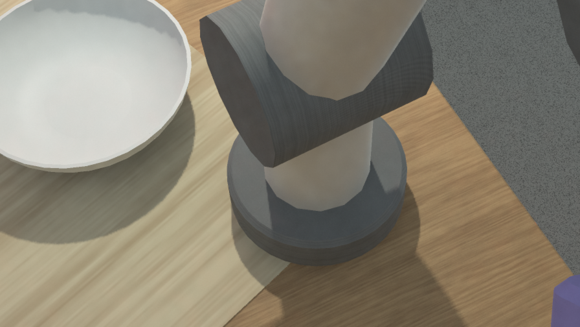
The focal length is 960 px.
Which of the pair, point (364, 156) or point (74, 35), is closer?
point (364, 156)

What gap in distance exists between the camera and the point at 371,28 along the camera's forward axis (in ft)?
1.431

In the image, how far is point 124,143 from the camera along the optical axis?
2.380 feet

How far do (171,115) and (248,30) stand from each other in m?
0.183

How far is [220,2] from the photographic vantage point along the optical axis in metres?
0.810

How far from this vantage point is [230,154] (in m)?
0.690

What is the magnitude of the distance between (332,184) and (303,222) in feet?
0.128

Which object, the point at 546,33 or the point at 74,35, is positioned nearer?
the point at 74,35

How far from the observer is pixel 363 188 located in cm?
66.7

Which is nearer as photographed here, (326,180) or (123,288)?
(326,180)

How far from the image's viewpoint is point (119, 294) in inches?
26.35

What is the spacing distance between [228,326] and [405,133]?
202mm

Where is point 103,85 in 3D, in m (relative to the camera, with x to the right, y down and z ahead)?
(-0.148, -0.062, 0.761)

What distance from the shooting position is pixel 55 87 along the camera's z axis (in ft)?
2.499

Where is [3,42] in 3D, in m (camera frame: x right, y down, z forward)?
(-0.225, -0.095, 0.755)

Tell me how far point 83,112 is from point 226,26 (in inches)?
10.02

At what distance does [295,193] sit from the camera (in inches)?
25.36
